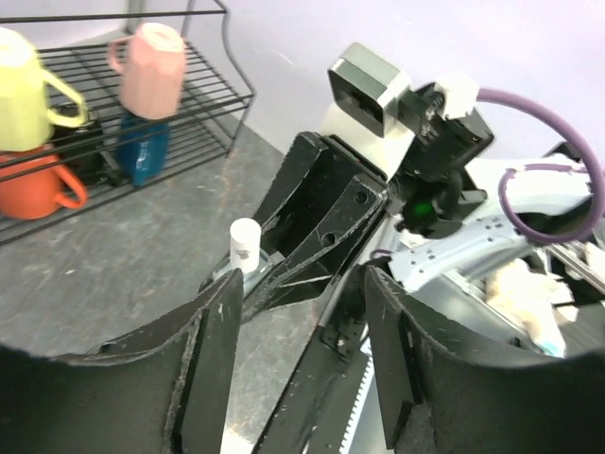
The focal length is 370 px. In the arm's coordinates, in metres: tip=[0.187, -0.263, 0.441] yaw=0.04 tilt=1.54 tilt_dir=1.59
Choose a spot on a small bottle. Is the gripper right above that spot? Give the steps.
Small bottle: at (247, 255)
Going straight down, the gripper lands at: (151, 435)
Offset right in the picture ~ -0.012 m (as if seen from straight overhead; perspective puts the point's pixel right of the landing spot)
Offset up in the picture ~ 0.032 m
Picture right, in the arm's axes = (cos(yaw), sin(yaw)) = (cos(0.04), sin(0.04)) = (0.999, 0.040)
Picture up, in the arm's axes = (-sin(yaw), cos(yaw)) = (-0.040, 0.999)
Move = offset right * picture right + offset up * picture up = -0.012 * (0.999, 0.040) + 0.032 * (-0.040, 0.999) = (-0.013, 0.031) m
Target = tip + move = (0.187, -0.263) + (-0.013, 0.031) = (0.174, -0.232) m
Length of the move = sqrt((-0.013)**2 + 0.031**2) = 0.034 m
Lined up (within 0.02 m)? 0.034 >= 0.02, so no
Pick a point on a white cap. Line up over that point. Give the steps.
White cap: at (244, 231)
Going straight down, the gripper lands at: (151, 435)
Offset right in the picture ~ -0.018 m (as if seen from straight overhead; perspective puts the point's pixel right of the landing spot)
Offset up in the picture ~ 0.038 m
Picture right, in the arm's axes = (cos(yaw), sin(yaw)) = (cos(0.04), sin(0.04)) = (0.999, 0.040)
Picture up, in the arm's axes = (-sin(yaw), cos(yaw)) = (-0.040, 0.999)
Move = offset right * picture right + offset up * picture up = -0.018 * (0.999, 0.040) + 0.038 * (-0.040, 0.999) = (-0.020, 0.037) m
Target = tip + move = (0.187, -0.263) + (-0.020, 0.037) = (0.167, -0.226) m
Length of the move = sqrt((-0.020)**2 + 0.037**2) = 0.042 m
Lined up to begin with (within 0.02 m)? 0.042 >= 0.02, so no
